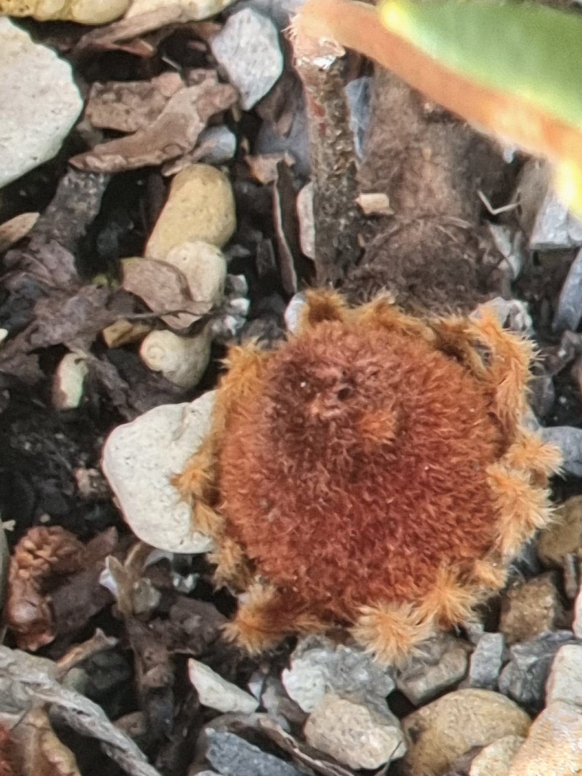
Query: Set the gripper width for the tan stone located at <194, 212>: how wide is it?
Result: 0.9 centimetres
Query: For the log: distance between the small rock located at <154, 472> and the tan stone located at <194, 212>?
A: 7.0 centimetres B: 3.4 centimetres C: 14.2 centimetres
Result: B
